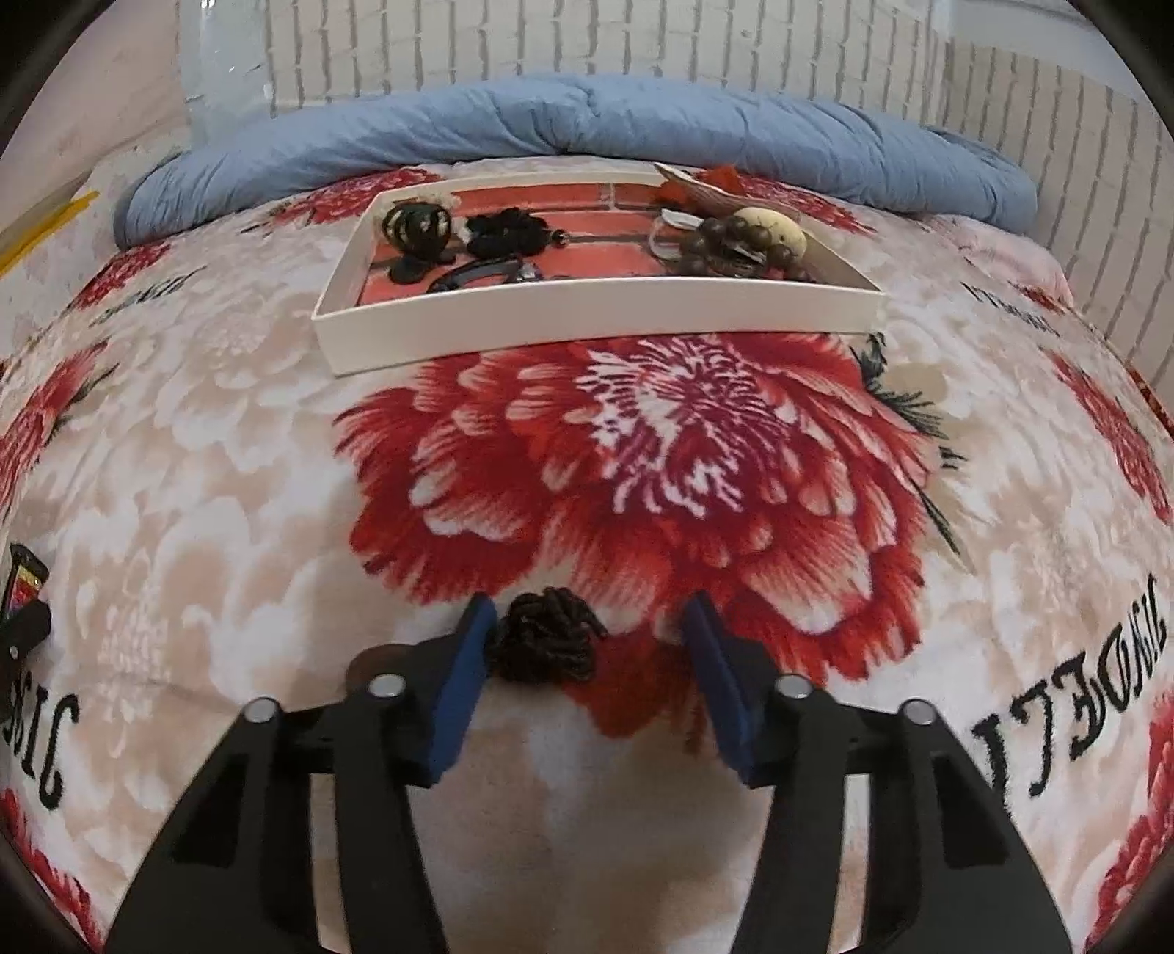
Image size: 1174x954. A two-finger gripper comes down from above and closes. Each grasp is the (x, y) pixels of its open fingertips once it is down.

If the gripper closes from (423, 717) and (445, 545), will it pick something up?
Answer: No

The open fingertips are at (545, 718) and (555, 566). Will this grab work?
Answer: Yes

